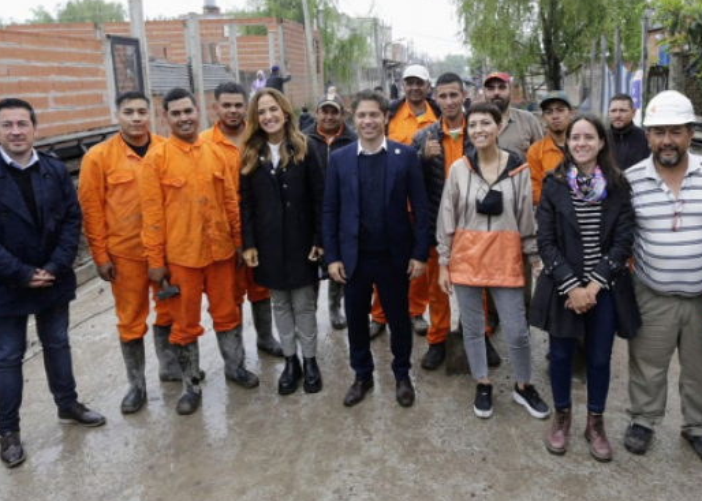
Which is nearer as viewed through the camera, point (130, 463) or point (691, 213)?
point (691, 213)

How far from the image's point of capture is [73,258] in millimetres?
3609

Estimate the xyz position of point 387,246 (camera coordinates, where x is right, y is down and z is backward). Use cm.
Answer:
(23, -3, -374)

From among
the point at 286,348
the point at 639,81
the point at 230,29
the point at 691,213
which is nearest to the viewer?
the point at 691,213

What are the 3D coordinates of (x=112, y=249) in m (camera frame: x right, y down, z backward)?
(-1.51, -0.01, -4.01)

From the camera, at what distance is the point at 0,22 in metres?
31.8

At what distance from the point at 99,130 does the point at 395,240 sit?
7.02 m

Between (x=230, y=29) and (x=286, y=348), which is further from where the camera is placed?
(x=230, y=29)

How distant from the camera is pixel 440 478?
3.13m

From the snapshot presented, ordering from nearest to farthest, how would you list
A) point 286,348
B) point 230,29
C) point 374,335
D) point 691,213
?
point 691,213, point 286,348, point 374,335, point 230,29

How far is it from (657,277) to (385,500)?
69.1 inches

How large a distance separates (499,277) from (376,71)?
123ft

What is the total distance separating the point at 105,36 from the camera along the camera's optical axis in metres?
9.80

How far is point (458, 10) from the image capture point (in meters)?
15.8

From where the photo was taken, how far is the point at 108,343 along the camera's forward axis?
514 centimetres

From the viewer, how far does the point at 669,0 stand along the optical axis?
8682 millimetres

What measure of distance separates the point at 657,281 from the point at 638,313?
0.66 ft

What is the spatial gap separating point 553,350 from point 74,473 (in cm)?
265

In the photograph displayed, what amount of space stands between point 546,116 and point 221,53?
22.1 m

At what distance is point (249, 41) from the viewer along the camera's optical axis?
24.2 metres

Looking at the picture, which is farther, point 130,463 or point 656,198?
point 130,463

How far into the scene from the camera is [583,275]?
9.92 ft

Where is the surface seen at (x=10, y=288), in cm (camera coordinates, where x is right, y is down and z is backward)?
(-183, 20, -344)
